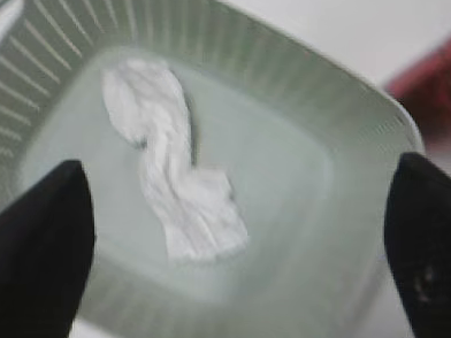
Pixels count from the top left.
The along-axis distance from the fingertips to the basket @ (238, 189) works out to 194 millimeters.
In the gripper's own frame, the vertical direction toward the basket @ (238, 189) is down.
